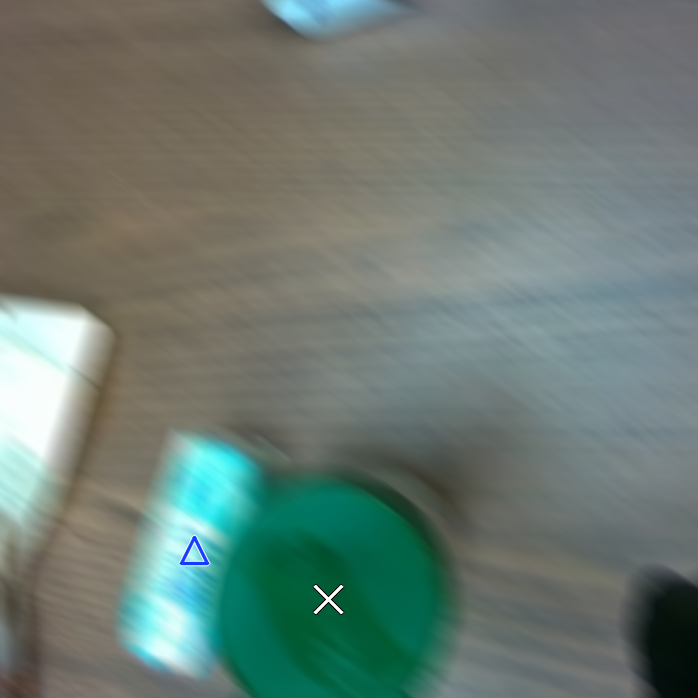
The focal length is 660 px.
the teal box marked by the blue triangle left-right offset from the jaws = left by 43 mm
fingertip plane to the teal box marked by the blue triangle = 102 mm
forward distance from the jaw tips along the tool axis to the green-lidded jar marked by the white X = 60 mm
